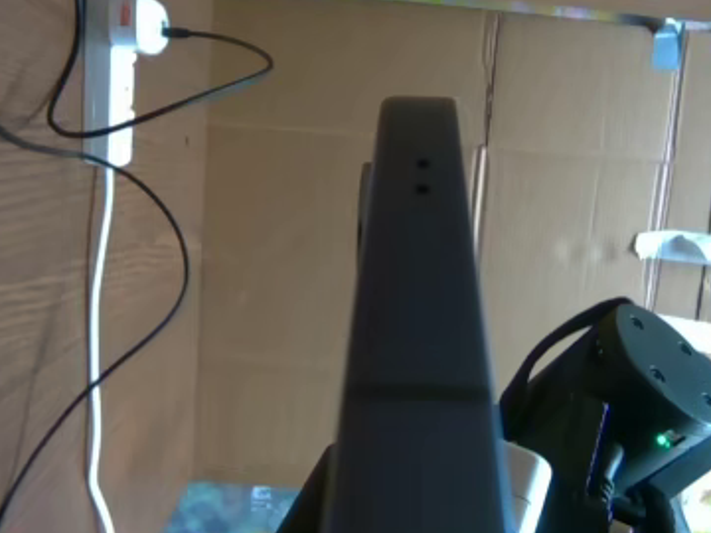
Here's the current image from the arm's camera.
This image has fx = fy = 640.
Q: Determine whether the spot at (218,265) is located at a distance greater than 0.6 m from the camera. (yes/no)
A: yes
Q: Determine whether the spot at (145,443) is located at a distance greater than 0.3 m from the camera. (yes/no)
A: yes
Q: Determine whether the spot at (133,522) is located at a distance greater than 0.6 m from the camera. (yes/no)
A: yes
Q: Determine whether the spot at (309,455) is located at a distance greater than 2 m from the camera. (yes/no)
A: no
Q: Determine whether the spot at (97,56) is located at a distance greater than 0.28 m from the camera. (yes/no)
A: yes
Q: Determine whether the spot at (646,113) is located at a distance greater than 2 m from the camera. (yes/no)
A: no
